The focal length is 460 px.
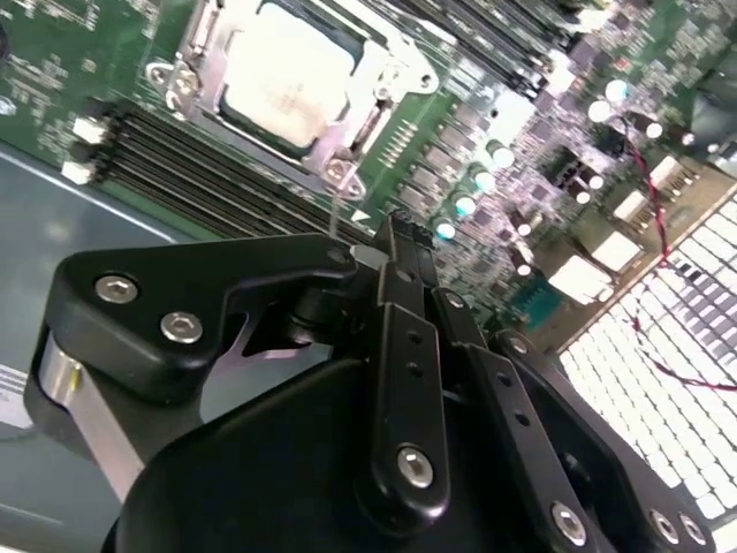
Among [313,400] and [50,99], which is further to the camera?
[50,99]

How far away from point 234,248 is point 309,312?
0.023 m

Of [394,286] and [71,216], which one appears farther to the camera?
[71,216]

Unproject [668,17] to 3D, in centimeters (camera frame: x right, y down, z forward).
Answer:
(11.5, -9.8, 17.2)

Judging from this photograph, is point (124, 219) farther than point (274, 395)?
Yes

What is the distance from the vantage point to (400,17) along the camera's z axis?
172mm

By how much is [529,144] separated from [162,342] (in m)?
0.178

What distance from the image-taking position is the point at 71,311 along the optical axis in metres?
0.067

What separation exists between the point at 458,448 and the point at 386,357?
0.020m

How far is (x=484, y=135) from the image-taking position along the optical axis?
19.6 centimetres

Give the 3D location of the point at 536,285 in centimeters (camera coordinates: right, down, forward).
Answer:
(8.6, 0.6, 23.1)

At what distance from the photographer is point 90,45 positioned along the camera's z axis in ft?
0.590

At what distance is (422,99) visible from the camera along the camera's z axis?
189mm

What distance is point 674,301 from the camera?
0.561 feet

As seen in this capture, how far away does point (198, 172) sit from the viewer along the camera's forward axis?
20.4cm

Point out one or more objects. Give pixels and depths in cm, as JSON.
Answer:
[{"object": "socket", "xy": [302, 85], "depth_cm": 17.9}]

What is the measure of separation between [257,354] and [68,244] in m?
0.135

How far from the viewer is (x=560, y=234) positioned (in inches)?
8.50
